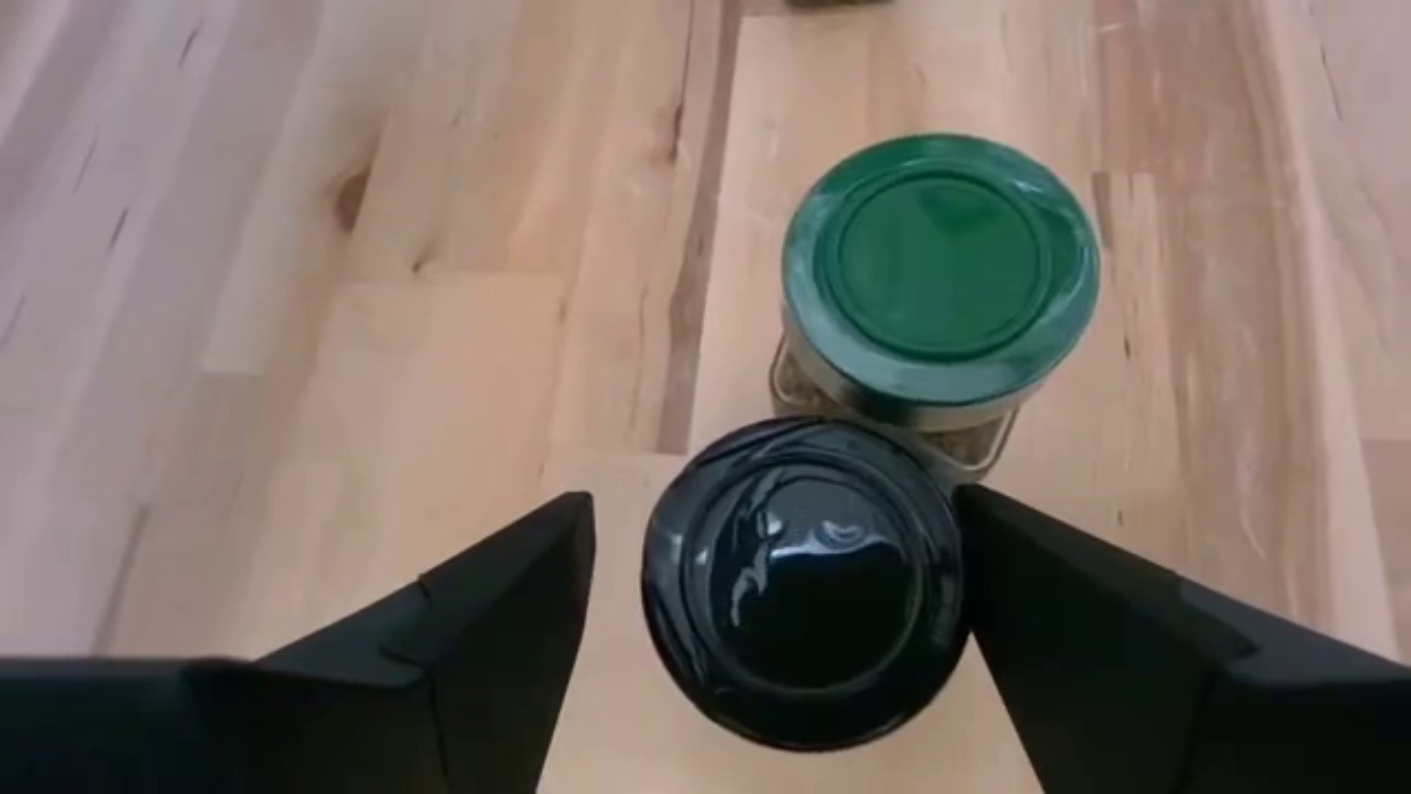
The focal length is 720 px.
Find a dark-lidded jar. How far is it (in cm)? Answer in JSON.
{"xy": [805, 578], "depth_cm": 9.2}
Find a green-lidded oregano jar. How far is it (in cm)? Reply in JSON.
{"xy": [946, 265], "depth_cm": 10.2}
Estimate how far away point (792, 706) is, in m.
0.089
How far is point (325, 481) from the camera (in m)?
0.224
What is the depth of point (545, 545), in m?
0.086
